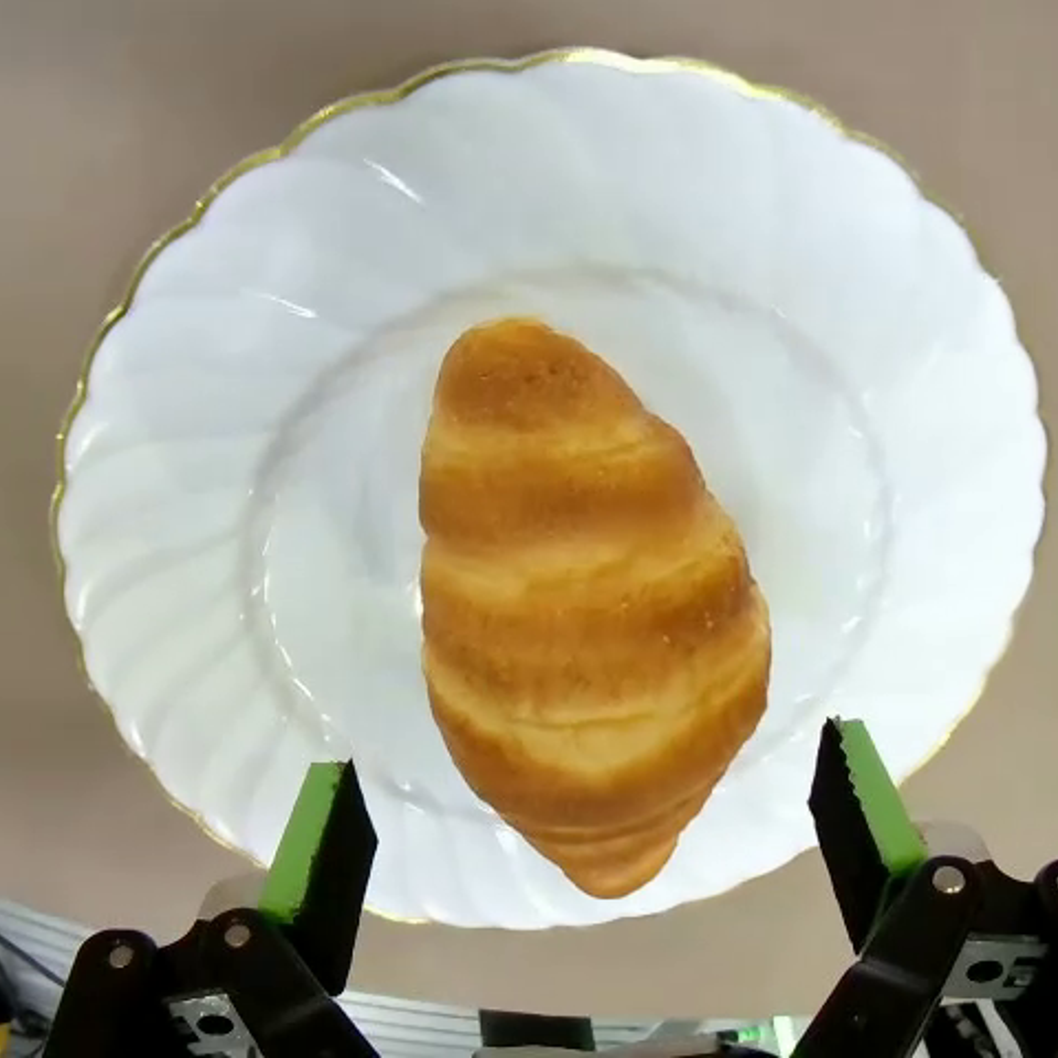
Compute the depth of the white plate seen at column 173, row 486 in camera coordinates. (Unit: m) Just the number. 0.145
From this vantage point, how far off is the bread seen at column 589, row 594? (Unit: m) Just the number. 0.130
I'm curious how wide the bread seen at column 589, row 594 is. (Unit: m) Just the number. 0.066
